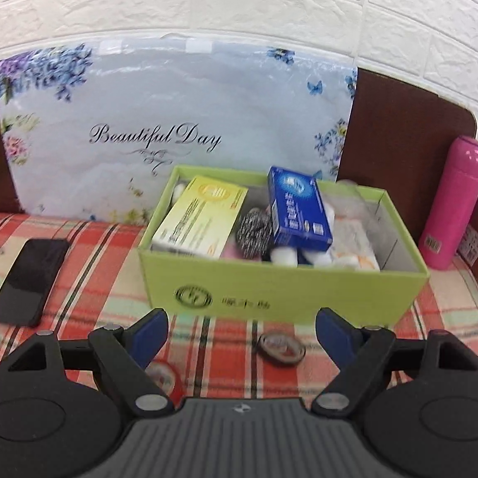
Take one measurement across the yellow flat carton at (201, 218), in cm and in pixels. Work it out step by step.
Real span ≈ 6.7 cm
Edges: (172, 206), (231, 231)
Span in pixels = √((231 - 172)² + (231 - 206)²) = 64 px
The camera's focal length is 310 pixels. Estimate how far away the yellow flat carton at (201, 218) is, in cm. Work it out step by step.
Depth = focal length · real span / span in pixels = 310 · 6.7 / 64 = 32.5 cm
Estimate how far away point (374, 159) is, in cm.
37.4
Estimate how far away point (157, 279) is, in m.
0.276
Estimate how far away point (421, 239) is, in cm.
41.7
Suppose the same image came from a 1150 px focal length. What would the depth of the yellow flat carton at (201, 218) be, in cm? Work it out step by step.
Depth = focal length · real span / span in pixels = 1150 · 6.7 / 64 = 120.4 cm
